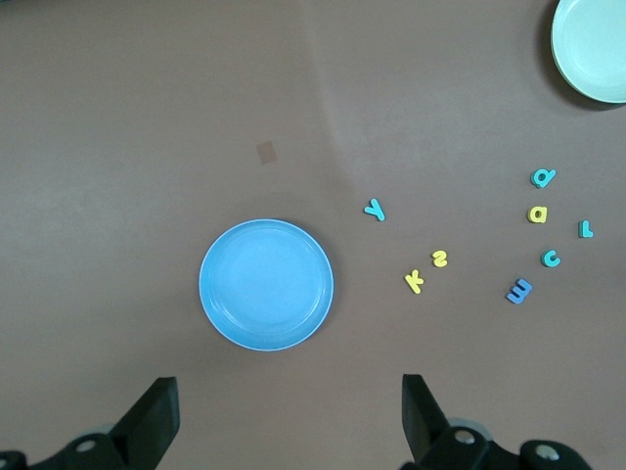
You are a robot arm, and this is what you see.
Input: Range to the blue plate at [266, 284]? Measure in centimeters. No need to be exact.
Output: 58 centimeters
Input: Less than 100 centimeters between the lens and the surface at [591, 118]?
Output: yes
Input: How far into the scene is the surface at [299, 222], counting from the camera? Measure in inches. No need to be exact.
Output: 23 inches
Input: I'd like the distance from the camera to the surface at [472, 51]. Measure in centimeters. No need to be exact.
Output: 55 centimeters
